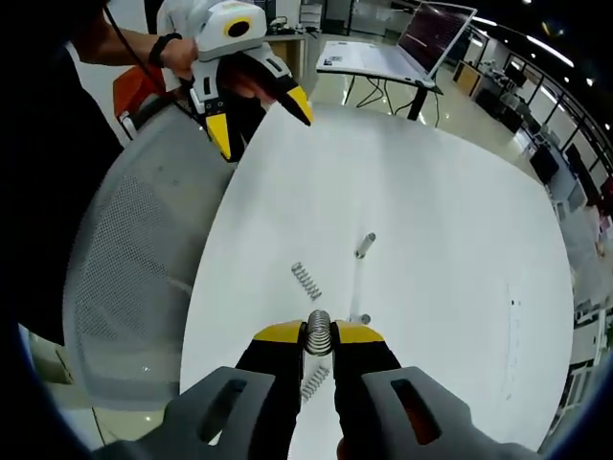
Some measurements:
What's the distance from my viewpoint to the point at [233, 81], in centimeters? 18.1 centimeters
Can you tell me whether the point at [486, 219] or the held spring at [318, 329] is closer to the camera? the held spring at [318, 329]
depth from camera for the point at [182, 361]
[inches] 7.8 inches
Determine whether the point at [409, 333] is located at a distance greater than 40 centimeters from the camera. nope
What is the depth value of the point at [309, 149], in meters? 0.371 meters
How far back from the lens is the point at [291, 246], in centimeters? 28.3 centimeters
